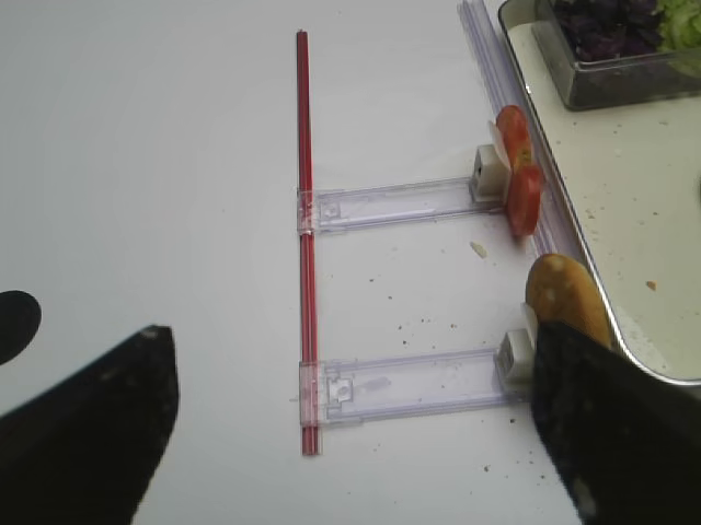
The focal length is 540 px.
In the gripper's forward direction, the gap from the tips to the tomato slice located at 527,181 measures 22 cm.
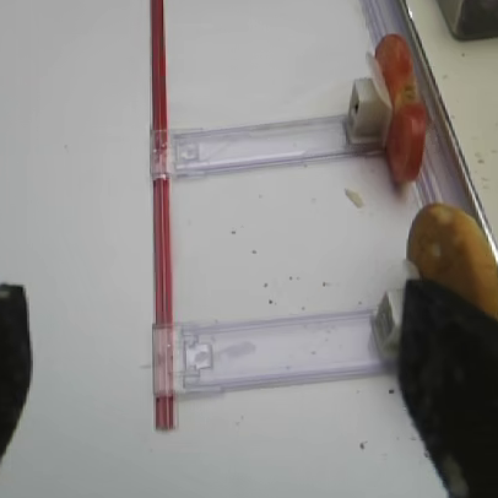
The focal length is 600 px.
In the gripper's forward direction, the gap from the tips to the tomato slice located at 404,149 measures 22 cm.
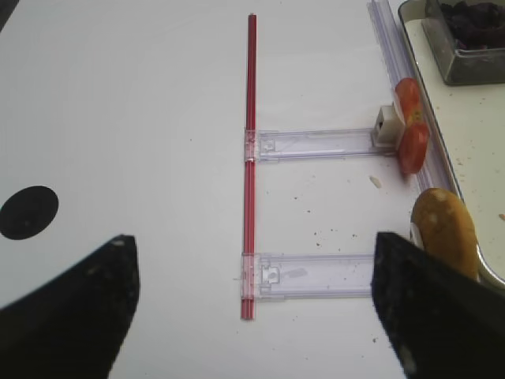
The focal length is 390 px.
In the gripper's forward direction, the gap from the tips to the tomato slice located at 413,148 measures 22 cm.
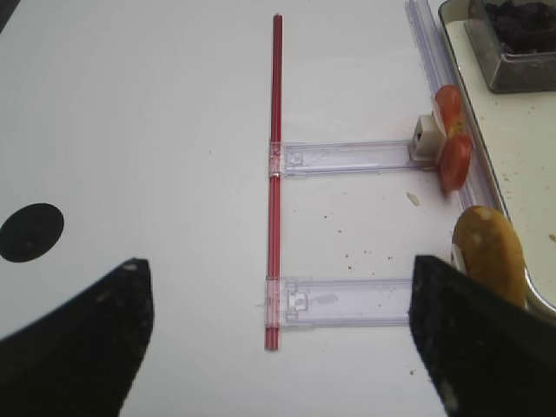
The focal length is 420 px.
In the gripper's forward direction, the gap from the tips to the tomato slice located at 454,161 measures 22 cm.
